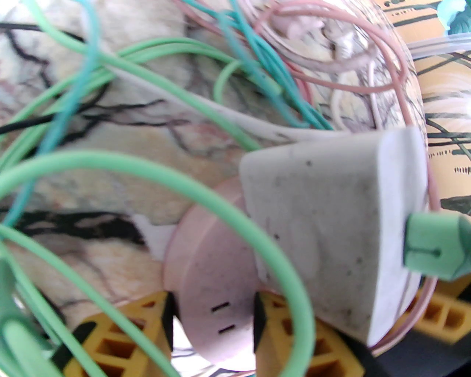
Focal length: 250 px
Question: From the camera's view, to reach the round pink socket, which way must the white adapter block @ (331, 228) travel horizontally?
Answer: left

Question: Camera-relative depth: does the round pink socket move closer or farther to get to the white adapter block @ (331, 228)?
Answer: closer

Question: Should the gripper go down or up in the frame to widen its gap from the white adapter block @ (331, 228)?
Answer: down

